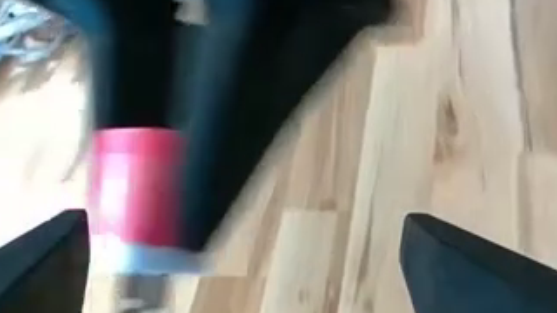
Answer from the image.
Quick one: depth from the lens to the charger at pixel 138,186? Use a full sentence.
The range from the camera to the charger at pixel 138,186 is 12.4 cm.
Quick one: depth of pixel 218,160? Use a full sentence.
The range from the camera to pixel 218,160 is 12.7 cm.
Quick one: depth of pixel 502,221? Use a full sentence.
The range from the camera to pixel 502,221 is 32.3 cm.
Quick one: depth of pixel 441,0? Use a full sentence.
The range from the camera to pixel 441,0 is 44.2 cm.
